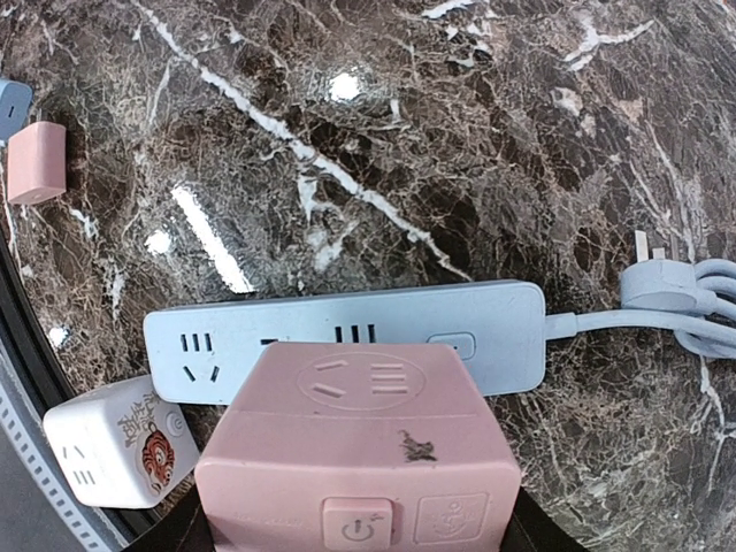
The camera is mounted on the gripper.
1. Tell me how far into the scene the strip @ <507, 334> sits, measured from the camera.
The strip @ <507, 334> has a depth from the camera of 0.14 metres.
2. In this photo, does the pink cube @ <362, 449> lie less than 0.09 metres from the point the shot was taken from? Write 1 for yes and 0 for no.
1
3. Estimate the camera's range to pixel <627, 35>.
The depth of pixel <627, 35> is 0.14 metres.
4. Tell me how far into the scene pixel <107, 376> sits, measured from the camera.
Pixel <107, 376> appears at a camera distance of 0.20 metres.
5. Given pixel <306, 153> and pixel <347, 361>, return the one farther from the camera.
Looking at pixel <306, 153> and pixel <347, 361>, the one further back is pixel <306, 153>.
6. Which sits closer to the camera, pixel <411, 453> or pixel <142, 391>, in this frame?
Comparing how far pixel <411, 453> and pixel <142, 391> are from the camera, the nearer is pixel <411, 453>.
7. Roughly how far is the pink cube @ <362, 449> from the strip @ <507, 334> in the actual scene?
The direct distance between the pink cube @ <362, 449> and the strip @ <507, 334> works out to 0.10 metres.
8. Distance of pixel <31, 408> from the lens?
The distance from the camera to pixel <31, 408> is 0.21 metres.
